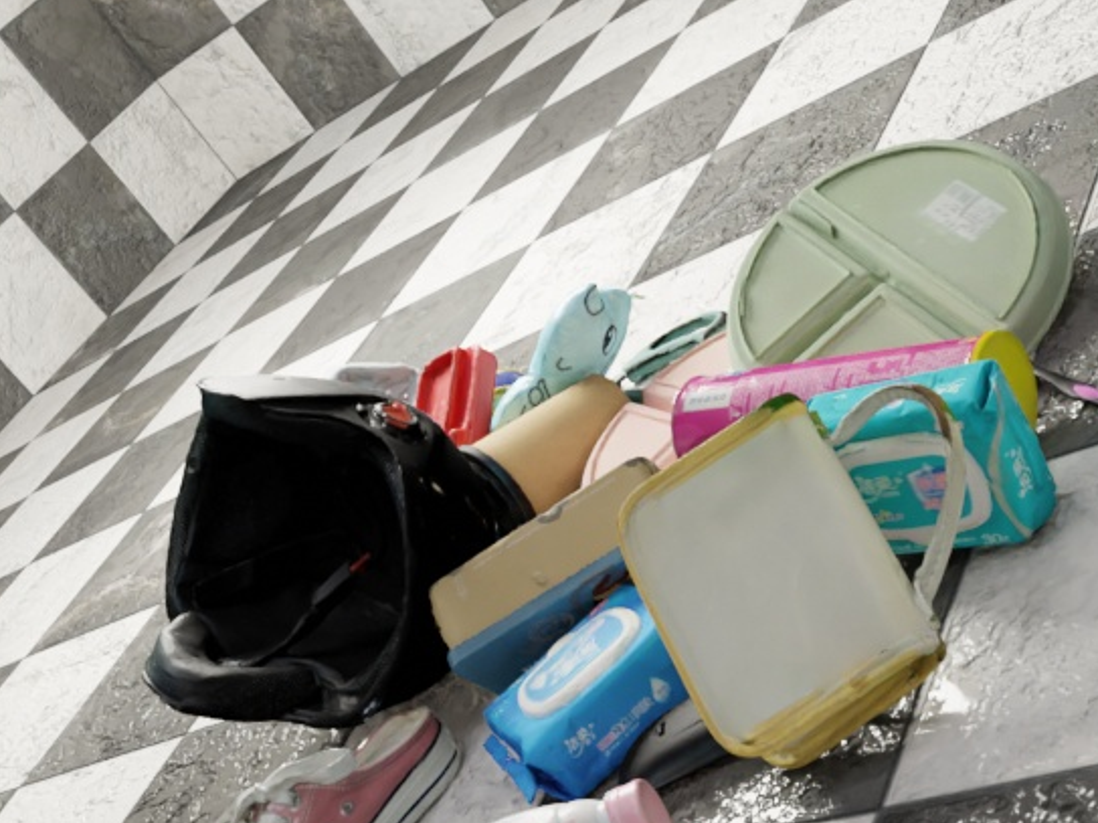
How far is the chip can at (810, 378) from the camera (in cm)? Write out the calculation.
Opposite edges: (671, 408), (1036, 378)
True size across the view: about 21.3 cm
Size in the image = sqrt((1036 - 671)^2 + (408 - 378)^2) = 366 px
Focal length: about 1860 px
Distance = focal length * true size / size in the image = 1860 * 21.3 / 366 = 108.2 cm
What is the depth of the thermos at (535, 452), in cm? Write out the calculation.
Opposite edges: (503, 471), (628, 399)
True size across the view: about 10.5 cm
Size in the image = sqrt((628 - 503)^2 + (471 - 399)^2) = 144 px
Distance = focal length * true size / size in the image = 1860 * 10.5 / 144 = 135.6 cm
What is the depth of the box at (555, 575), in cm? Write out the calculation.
Opposite edges: (434, 618), (655, 468)
True size across the view: about 16.3 cm
Size in the image = sqrt((655 - 434)^2 + (618 - 468)^2) = 267 px
Distance = focal length * true size / size in the image = 1860 * 16.3 / 267 = 113.6 cm
